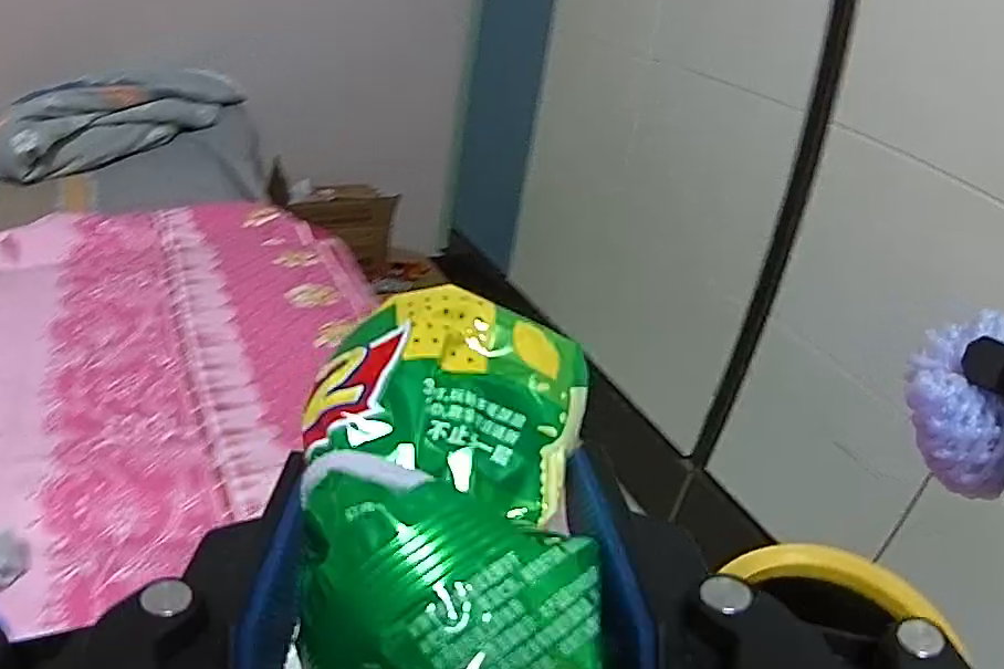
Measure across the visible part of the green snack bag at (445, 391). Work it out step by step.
Actual size ≈ 4.6 cm
Endpoints: (333, 359), (579, 429)
Apparent size = √((579 - 333)² + (429 - 359)²) = 256 px
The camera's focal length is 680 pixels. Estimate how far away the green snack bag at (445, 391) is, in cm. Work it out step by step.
Distance from the camera = focal length · actual size / apparent size = 680 · 4.6 / 256 = 12.2 cm
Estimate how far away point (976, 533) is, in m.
0.632
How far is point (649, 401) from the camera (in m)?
1.262
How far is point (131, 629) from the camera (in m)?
0.066
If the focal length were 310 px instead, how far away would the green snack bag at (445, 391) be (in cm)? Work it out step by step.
Distance from the camera = focal length · actual size / apparent size = 310 · 4.6 / 256 = 5.6 cm
